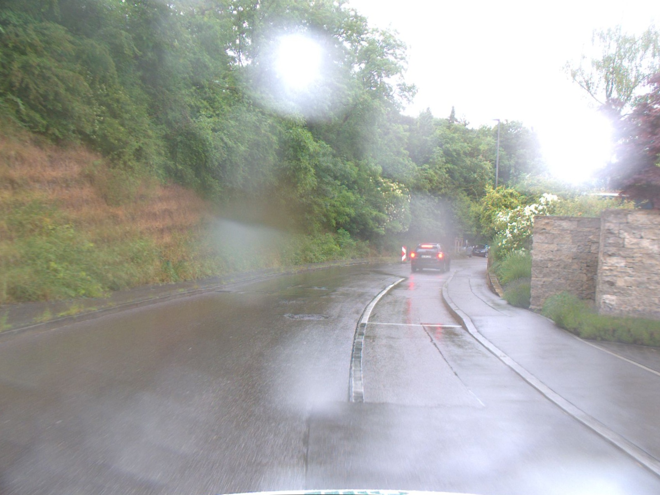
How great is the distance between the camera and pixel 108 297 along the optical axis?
14991 millimetres

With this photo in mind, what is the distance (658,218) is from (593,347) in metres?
2.55

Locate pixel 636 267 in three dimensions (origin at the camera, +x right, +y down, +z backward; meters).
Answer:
(5.04, 0.32, -11.01)

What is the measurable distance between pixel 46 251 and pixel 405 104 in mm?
45246

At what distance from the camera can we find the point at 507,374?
8026 mm

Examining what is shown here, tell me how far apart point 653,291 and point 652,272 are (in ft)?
0.93

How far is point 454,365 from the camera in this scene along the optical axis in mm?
8546

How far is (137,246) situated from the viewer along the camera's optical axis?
62.4ft

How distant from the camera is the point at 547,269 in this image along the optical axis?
50.1ft

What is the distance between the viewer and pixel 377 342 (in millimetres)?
10433

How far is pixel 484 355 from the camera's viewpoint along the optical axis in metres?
9.45

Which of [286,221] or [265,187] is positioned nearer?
[265,187]

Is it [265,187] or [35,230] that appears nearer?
[35,230]

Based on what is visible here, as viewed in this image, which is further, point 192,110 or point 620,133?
point 192,110

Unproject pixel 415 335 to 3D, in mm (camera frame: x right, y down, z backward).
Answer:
(1470, 1447, -11485)

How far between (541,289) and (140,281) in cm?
1075

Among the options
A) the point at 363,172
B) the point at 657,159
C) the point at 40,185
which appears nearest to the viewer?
the point at 657,159

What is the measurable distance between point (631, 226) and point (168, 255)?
15094 mm

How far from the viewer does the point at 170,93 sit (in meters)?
25.4

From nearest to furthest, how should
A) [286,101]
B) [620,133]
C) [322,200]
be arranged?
[620,133], [286,101], [322,200]

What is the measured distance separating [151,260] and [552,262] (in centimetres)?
1114

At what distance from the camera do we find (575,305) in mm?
11868

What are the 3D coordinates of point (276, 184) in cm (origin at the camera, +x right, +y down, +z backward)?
(-277, -314, -3473)
